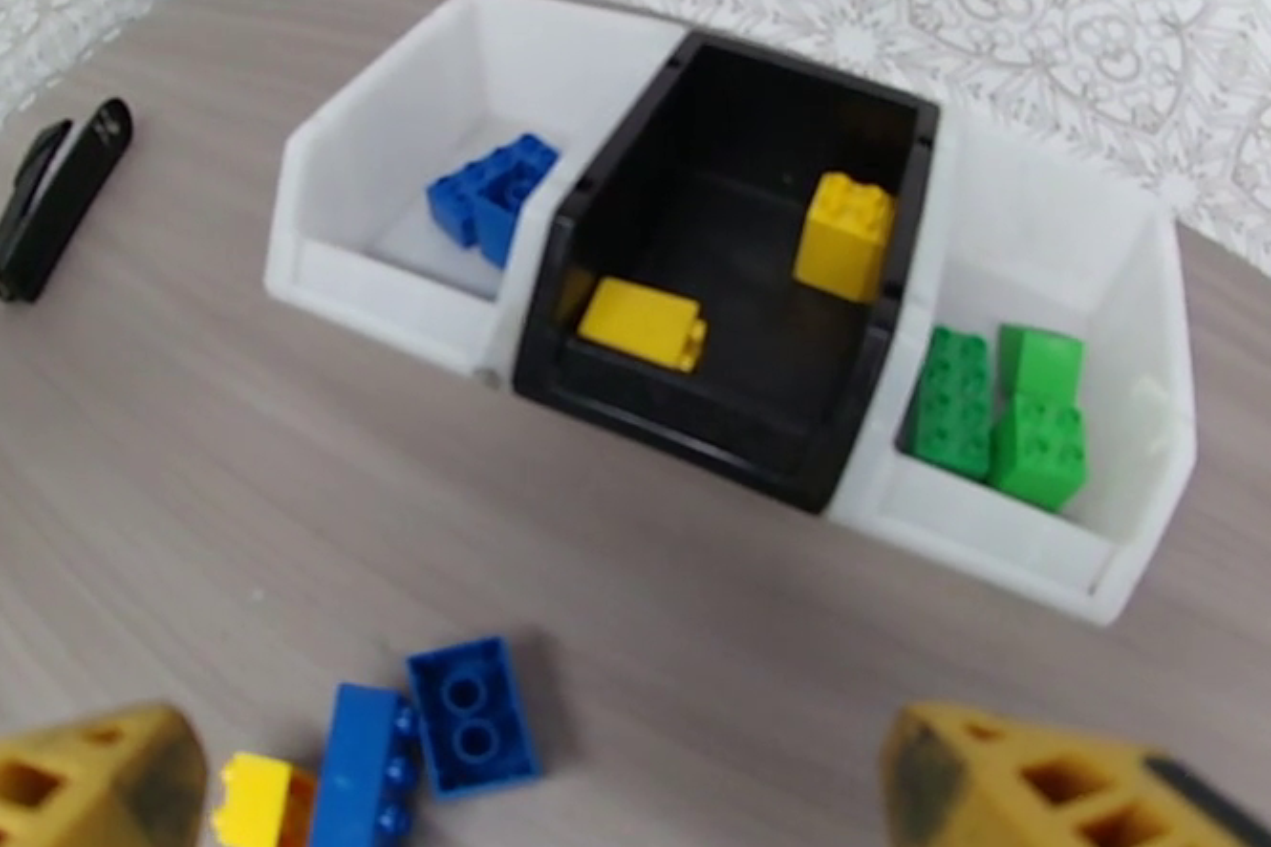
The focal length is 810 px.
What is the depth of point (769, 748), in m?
0.23
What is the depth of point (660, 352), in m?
0.29
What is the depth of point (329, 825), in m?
0.20
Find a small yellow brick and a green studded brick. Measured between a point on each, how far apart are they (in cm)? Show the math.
Small yellow brick: at (645, 322), depth ~ 29.5 cm
Green studded brick: at (1038, 358), depth ~ 28.2 cm
Gap across the image ~ 16.7 cm
Depth gap = 29.5 - 28.2 = 1.3 cm
Total distance = sqrt(gap across the image**2 + depth gap**2) = sqrt(16.7**2 + 1.3**2) = 16.8 cm
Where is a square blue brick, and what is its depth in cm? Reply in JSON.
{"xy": [474, 735], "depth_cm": 22.8}
